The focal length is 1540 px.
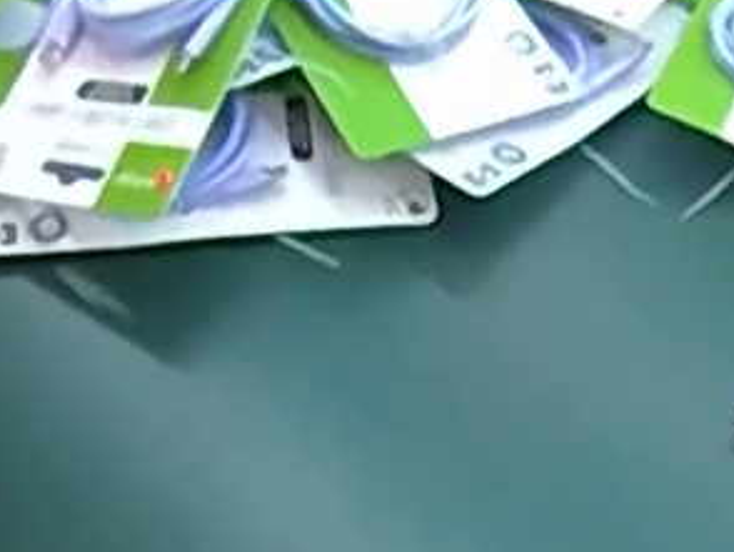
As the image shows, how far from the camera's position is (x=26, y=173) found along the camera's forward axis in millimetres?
576

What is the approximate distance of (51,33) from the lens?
591 millimetres

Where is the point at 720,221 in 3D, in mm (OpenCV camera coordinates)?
(145, -22, 631)

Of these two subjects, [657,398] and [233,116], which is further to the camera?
[657,398]

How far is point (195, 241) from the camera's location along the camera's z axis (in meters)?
0.583

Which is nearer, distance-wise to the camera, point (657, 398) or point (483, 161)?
point (483, 161)

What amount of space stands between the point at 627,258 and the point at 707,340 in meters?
0.062

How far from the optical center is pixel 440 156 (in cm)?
57.2

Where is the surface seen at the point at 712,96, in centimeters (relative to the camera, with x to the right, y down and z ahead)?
(13.6, -7.0, 60.5)

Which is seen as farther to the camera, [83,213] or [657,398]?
[657,398]

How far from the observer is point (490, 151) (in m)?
0.583

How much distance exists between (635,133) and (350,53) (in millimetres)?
118

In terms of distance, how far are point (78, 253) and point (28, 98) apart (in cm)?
6.4

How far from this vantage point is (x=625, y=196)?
607 millimetres

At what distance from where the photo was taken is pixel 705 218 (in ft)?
2.059

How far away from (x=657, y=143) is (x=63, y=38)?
0.234 meters

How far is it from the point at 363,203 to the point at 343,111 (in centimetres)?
3.6

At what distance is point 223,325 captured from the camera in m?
0.597

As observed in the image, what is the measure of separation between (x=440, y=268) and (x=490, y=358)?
0.156 ft

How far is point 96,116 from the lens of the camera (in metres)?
0.569

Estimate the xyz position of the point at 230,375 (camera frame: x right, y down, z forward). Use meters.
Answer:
(-0.053, 0.039, 0.603)
